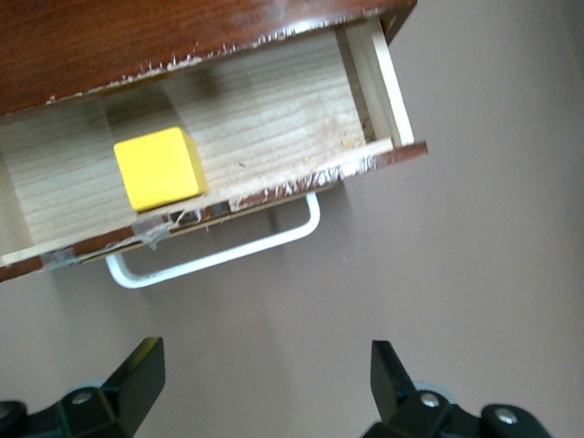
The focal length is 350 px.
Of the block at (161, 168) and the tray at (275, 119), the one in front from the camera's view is the block.
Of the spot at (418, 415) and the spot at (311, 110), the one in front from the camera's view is the spot at (418, 415).
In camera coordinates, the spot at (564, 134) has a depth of 449 millimeters.
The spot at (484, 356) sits 448 millimeters from the camera.
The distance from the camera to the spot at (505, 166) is 445 millimeters.
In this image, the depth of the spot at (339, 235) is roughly 431 millimeters.
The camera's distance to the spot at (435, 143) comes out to 437 millimeters.
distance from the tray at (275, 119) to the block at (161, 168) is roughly 108 millimeters
